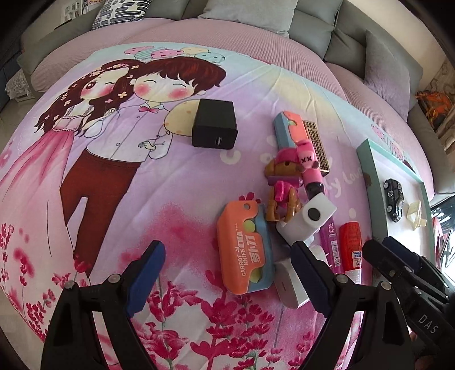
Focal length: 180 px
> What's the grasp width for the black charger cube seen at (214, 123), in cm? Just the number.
4.0
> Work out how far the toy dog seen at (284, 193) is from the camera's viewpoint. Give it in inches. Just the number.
4.8
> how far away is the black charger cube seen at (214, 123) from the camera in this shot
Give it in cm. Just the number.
15.0
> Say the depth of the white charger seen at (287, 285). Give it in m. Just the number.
0.114
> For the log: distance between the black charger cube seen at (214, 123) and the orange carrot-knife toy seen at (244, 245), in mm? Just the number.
108
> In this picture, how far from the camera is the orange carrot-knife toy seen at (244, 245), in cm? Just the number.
12.0
